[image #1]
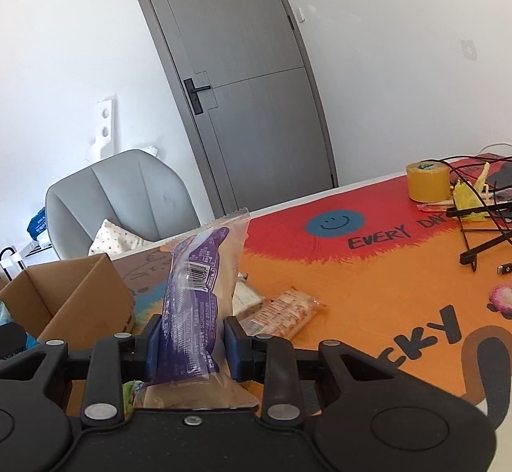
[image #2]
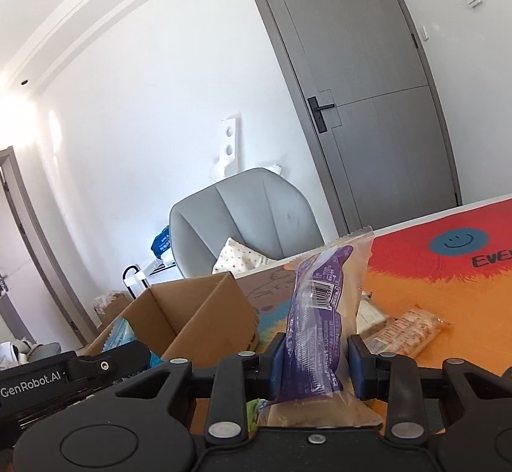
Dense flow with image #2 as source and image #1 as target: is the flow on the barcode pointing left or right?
left
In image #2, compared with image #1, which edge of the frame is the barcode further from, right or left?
left
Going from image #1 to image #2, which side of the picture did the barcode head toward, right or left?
right
